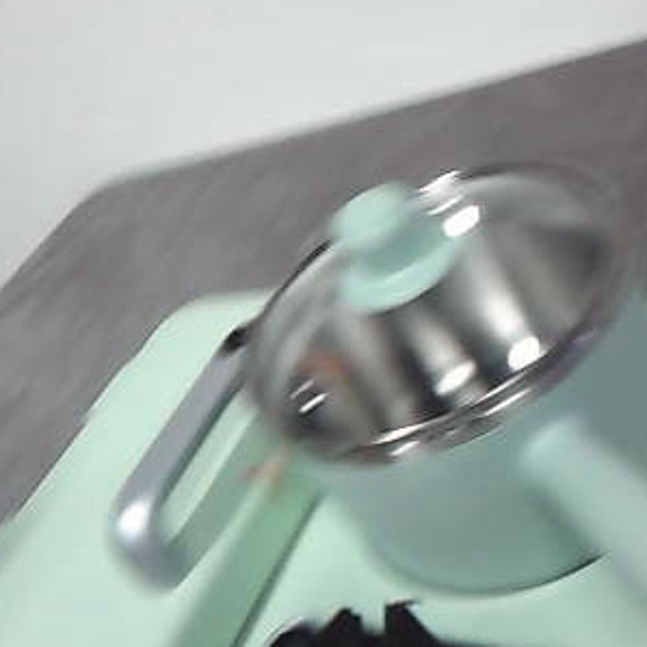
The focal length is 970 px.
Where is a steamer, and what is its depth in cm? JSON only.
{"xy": [524, 459], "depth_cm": 32.1}
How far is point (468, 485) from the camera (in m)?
0.33
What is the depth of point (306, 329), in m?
0.39
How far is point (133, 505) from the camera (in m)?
0.40
